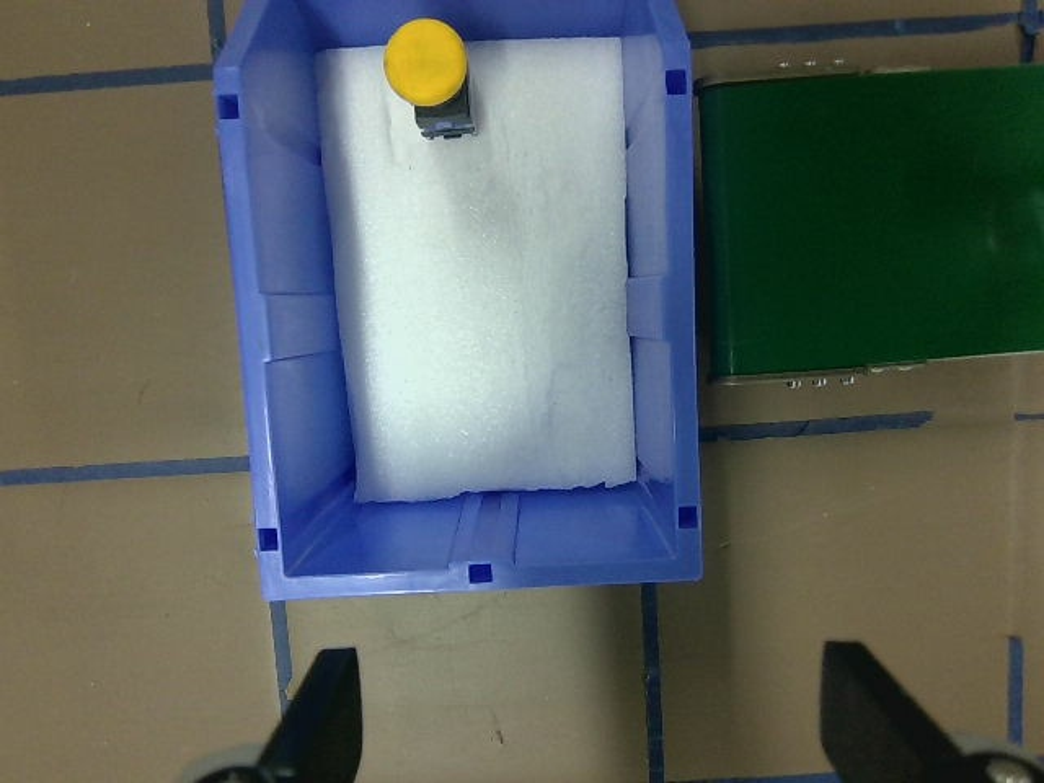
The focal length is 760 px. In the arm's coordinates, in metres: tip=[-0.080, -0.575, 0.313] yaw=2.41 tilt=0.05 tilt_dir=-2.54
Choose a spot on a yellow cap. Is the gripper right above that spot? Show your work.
Yellow cap: pixel (426, 57)
Going straight down, the gripper lands at: (546, 461)
Error right in the picture ≈ -0.053 m
Error up in the picture ≈ 0.198 m
Picture right, in the arm's axes = (cos(yaw), sin(yaw)) = (cos(2.41), sin(2.41)) = (-0.744, 0.668)
Picture up, in the arm's axes = (-sin(yaw), cos(yaw)) = (-0.668, -0.744)
Move = error right × picture right + error up × picture up = -0.053 × (-0.744, 0.668) + 0.198 × (-0.668, -0.744) = (-0.093, -0.183) m
Goal = tip + move = (-0.080, -0.575) + (-0.093, -0.183) = (-0.173, -0.758) m
Length of the move = √((-0.093)² + (-0.183)²) = 0.205 m
Lined up (within 0.02 m)? 0.205 ≥ 0.02, so no
